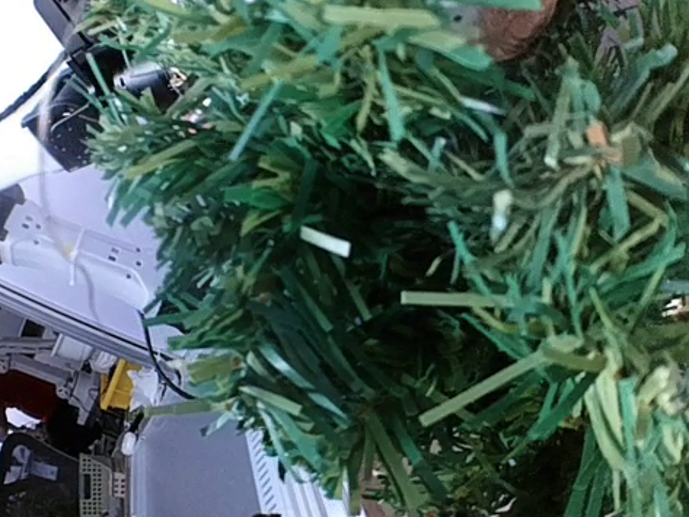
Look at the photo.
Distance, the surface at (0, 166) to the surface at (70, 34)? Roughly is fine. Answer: 6 in
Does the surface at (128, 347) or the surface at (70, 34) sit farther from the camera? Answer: the surface at (128, 347)
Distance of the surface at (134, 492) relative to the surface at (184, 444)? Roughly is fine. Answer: 9 in
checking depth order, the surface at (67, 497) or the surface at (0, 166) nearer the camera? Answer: the surface at (0, 166)
